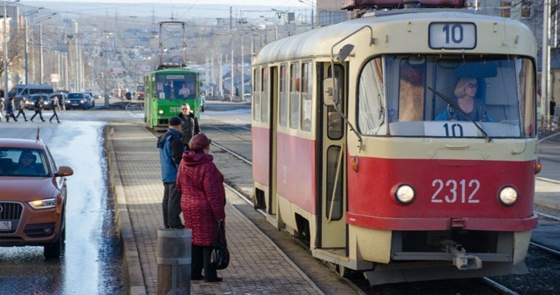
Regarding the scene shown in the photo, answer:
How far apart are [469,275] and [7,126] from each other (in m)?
44.0

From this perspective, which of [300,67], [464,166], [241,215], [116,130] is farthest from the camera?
[116,130]

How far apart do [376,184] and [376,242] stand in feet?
1.80

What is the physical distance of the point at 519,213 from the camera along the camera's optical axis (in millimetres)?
10195

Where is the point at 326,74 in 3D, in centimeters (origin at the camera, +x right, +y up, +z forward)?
(49, 78, 1146)

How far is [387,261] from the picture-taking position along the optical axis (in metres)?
10.1

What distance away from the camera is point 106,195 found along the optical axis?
2181 centimetres

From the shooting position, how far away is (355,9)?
47.3 ft

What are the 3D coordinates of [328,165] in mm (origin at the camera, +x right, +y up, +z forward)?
(508, -190, 11398)

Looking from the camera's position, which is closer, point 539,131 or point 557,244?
point 557,244

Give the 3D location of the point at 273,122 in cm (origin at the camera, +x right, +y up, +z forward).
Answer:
(-8, 33, 1445)

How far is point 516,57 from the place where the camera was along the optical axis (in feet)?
33.9

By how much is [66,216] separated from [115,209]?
1.28m

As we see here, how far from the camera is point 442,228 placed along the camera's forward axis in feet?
32.7

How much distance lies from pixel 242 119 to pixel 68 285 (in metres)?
52.7

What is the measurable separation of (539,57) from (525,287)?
57.3 m

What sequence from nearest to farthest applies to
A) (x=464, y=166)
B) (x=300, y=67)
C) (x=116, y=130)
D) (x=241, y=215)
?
(x=464, y=166), (x=300, y=67), (x=241, y=215), (x=116, y=130)

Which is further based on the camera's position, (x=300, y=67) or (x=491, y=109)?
(x=300, y=67)

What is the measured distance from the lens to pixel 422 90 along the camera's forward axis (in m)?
10.1

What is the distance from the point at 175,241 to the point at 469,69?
10.7 feet

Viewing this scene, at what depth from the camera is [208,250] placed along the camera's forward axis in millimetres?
10844

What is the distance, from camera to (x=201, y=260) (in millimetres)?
11180

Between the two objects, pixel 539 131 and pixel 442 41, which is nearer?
pixel 442 41
